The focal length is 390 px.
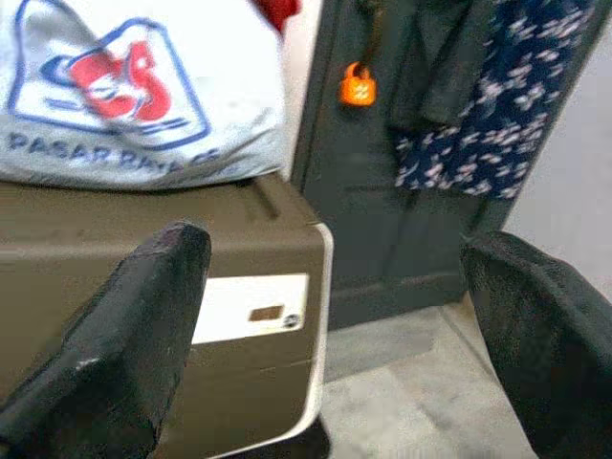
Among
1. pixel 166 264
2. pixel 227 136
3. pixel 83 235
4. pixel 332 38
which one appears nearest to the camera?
pixel 166 264

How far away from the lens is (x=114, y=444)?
0.061 meters

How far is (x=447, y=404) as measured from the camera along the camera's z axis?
1.107 metres

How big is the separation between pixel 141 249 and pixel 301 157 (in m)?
0.831

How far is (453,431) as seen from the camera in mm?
1025

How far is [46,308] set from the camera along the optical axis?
0.868 ft

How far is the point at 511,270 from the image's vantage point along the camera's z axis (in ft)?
0.260

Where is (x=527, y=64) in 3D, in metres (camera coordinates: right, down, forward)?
(0.517, -0.373, 0.895)

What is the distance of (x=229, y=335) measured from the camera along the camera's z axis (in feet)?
1.038

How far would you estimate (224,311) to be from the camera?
30.9 cm

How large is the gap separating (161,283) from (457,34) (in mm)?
829

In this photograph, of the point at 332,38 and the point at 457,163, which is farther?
the point at 457,163

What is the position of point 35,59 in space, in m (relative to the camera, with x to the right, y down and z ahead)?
(-0.208, -0.130, 0.305)

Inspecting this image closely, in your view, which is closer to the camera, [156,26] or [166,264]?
[166,264]

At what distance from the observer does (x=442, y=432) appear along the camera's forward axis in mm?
1019

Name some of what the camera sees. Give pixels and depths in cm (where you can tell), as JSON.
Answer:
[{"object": "white label", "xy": [251, 308], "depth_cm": 31.6}, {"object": "small orange tag", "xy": [357, 85], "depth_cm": 80.1}, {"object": "blue patterned cloth", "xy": [496, 105], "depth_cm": 95.4}, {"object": "dark cabinet door", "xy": [382, 191]}]

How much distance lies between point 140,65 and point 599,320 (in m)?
0.344

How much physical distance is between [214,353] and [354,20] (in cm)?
69.1
